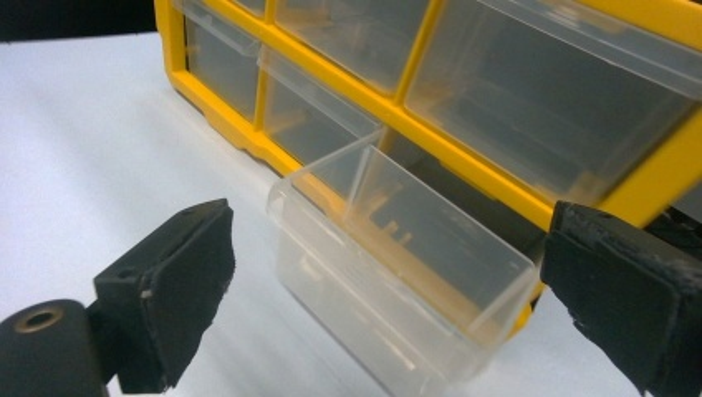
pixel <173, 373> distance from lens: 6.5 cm
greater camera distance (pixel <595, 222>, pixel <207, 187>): Pixel <207, 187>
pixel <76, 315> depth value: 5.7 cm
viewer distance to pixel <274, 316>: 23.0 cm
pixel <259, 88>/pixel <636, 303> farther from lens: Pixel <259, 88>
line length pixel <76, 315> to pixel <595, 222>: 9.9 cm
